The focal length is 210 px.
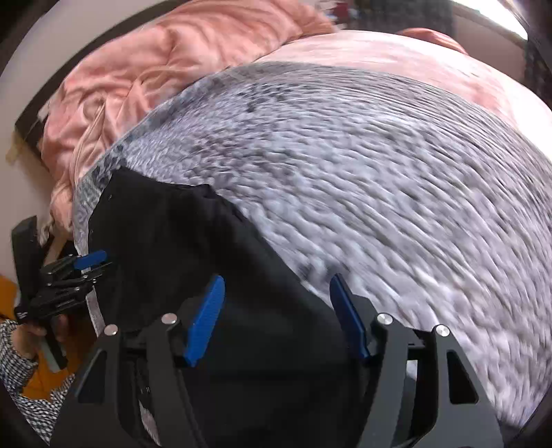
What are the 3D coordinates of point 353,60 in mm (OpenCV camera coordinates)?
(208, -450, 414)

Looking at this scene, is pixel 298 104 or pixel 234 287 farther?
pixel 298 104

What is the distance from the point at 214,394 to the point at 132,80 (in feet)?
2.364

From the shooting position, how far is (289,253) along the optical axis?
189 millimetres

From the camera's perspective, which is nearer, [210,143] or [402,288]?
[402,288]

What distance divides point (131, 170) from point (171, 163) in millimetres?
125

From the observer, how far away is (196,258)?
201mm

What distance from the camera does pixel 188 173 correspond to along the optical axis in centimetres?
30.4

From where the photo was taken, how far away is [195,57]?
17.59 inches

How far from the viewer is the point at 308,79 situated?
373mm

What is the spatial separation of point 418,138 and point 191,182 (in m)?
0.325

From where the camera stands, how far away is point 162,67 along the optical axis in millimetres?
409

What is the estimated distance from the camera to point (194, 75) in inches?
18.17

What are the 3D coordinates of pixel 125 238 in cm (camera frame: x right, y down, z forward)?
(-23.0, 1.8, 26.0)

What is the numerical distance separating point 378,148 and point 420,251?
135 mm

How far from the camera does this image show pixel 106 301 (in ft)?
0.712

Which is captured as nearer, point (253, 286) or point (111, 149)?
point (253, 286)
